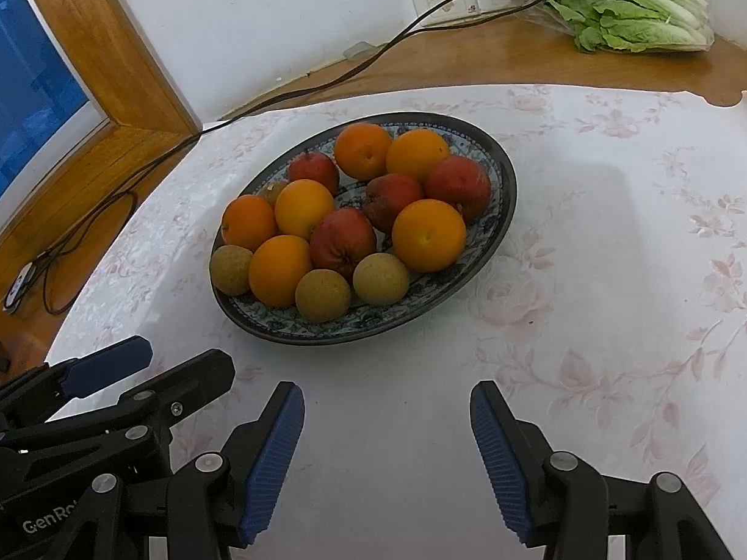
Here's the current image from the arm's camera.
If the robot picked up the pale fruit at column 379, row 275, would it need to carry it left or right to reach the blue-patterned plate at column 264, row 321?
Answer: left
which direction does the bagged lettuce need to be dragged to reach the blue-patterned plate at column 264, row 321, right or left?
Answer: left
The pale fruit at column 379, row 275 wider than 50mm? Return a boolean.
Answer: false
If the robot picked up the pale fruit at column 379, row 275 and carried it to the bagged lettuce, would that object end up farther from the camera or closer to it than where it started?
Answer: farther
To head to the blue-patterned plate at column 264, row 321, should the bagged lettuce move down or up in the image?
Answer: down
Does the pale fruit at column 379, row 275 need to move down or up in the image so that it reaches the bagged lettuce?
Answer: up
If the bagged lettuce stays put, does the blue-patterned plate at column 264, row 321 need a nudge closer to the camera or farther from the camera to meet it?
Answer: farther
